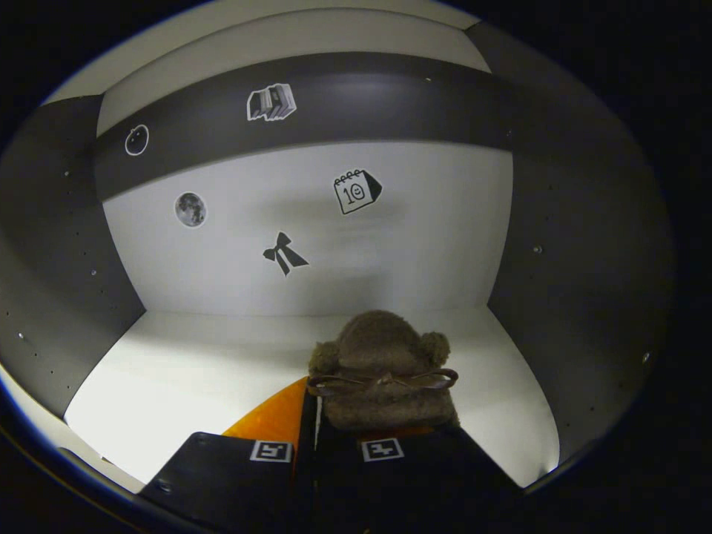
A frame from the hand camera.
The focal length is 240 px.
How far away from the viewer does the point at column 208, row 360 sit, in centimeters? 19.4
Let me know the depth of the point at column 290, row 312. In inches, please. 10.5
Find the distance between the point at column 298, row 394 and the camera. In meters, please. 0.105
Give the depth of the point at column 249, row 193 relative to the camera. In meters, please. 0.200
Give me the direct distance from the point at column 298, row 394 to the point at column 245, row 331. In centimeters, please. 17.0
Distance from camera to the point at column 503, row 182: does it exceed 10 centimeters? Yes
